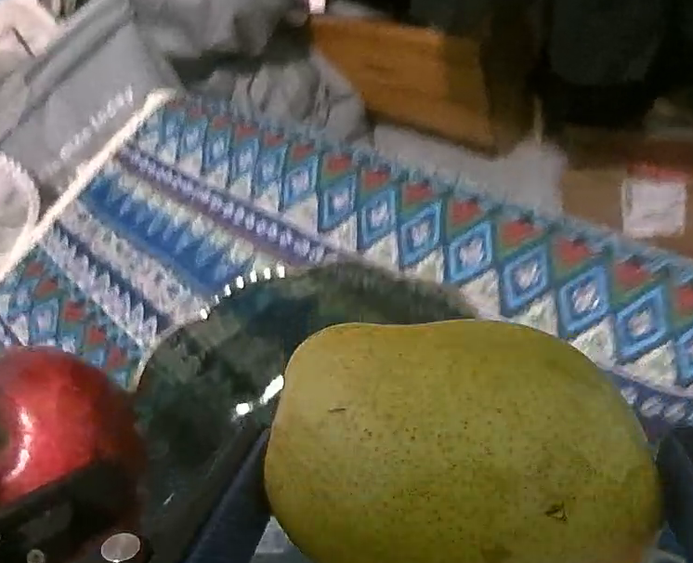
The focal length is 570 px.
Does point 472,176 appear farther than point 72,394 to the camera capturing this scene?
Yes

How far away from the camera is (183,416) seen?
320 mm

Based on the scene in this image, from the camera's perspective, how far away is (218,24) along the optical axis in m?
0.711

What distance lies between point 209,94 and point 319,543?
0.793m

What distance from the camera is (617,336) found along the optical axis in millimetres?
270

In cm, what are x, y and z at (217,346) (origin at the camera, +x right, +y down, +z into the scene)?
(-7.7, 3.7, 33.1)

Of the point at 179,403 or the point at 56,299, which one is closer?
the point at 179,403

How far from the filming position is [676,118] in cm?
65.2

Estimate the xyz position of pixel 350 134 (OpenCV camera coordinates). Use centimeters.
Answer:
(0.2, -23.7, 90.9)

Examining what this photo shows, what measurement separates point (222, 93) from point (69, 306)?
18.69 inches

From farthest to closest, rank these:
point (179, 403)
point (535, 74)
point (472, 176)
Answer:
point (472, 176), point (535, 74), point (179, 403)

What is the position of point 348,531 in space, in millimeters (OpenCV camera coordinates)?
(-1, 40, 87)

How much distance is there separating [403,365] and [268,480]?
0.034 m

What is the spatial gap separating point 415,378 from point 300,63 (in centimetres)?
86.4

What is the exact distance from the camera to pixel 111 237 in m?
0.461

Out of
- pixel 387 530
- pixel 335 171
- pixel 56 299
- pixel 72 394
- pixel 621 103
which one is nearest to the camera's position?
pixel 387 530

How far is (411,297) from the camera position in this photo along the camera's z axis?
28.3 cm

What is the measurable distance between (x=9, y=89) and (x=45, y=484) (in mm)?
454

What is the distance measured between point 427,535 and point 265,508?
0.036 m

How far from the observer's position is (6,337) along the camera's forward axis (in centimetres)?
43.1

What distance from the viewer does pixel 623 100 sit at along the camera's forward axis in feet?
2.175

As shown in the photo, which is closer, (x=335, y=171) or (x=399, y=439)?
(x=399, y=439)

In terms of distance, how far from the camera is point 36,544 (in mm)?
112
